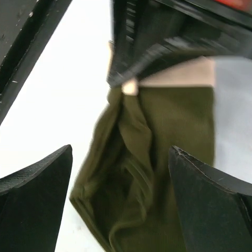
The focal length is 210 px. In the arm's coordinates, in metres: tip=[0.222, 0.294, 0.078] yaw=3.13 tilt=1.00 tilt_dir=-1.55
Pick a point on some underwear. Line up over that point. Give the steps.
Underwear: pixel (160, 157)
Where the gripper would land: (122, 150)
Gap right in the image ≈ 0.033 m
Gap up in the image ≈ -0.007 m
Image right, in the arm's axes = (cos(yaw), sin(yaw)) = (cos(3.13), sin(3.13)) = (-1.000, 0.012)
Image up, in the arm's axes = (-sin(yaw), cos(yaw)) = (-0.012, -1.000)
Move = gap right * image right + gap up * image up = 0.033 * (-1.000, 0.012) + (-0.007) * (-0.012, -1.000) = (-0.033, 0.007) m
Target = tip + move = (0.222, 0.294) + (-0.033, 0.007) = (0.189, 0.301) m
Distance to move = sqrt((-0.033)^2 + 0.007^2) = 0.034 m
Lined up already (within 0.02 m)? 0.034 >= 0.02, so no
